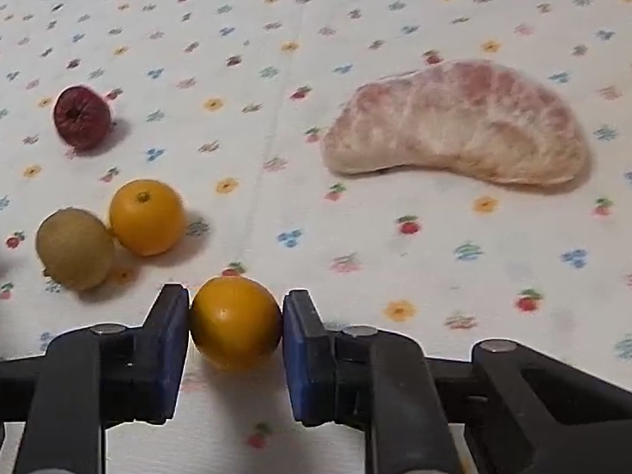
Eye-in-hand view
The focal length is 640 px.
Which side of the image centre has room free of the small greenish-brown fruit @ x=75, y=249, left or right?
Right
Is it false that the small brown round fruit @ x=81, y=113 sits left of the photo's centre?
No
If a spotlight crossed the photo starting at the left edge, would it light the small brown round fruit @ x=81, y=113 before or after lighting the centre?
Before
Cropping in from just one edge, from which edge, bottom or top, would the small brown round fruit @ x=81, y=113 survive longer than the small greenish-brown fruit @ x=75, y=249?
Bottom
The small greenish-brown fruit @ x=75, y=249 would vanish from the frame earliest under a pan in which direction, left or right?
Right
